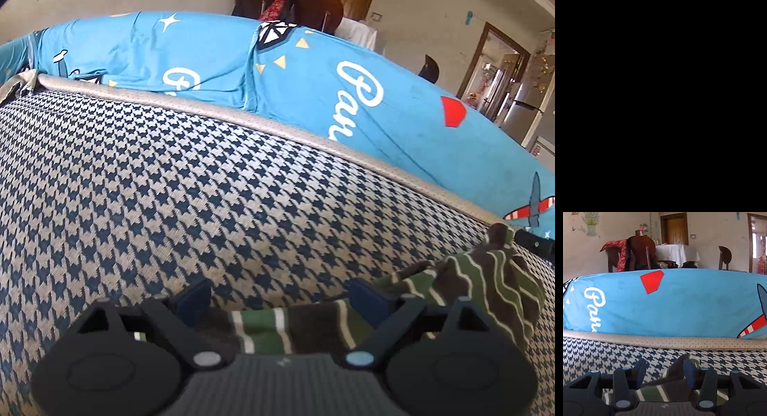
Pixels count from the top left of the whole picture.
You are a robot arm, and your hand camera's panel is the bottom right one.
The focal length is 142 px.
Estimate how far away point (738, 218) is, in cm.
241.5
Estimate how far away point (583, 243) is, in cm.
130.4
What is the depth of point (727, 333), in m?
0.31
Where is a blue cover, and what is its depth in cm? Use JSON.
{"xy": [692, 303], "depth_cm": 31.5}
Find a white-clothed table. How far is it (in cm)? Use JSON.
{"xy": [676, 251], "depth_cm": 156.6}
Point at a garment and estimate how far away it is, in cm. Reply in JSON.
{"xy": [663, 391], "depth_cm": 17.1}
